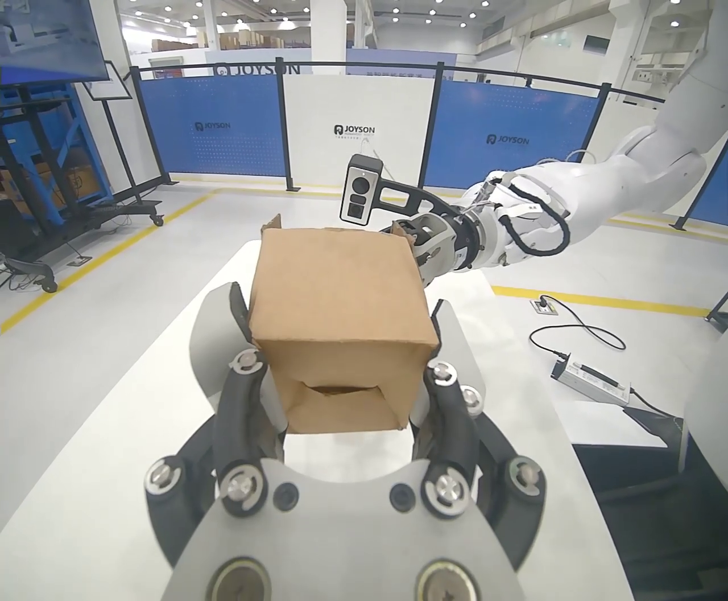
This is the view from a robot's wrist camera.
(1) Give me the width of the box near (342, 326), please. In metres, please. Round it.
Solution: 0.06 m
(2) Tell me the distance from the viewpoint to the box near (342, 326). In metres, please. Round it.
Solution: 0.09 m.
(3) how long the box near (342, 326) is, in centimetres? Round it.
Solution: I'd put the box near (342, 326) at 10 cm.
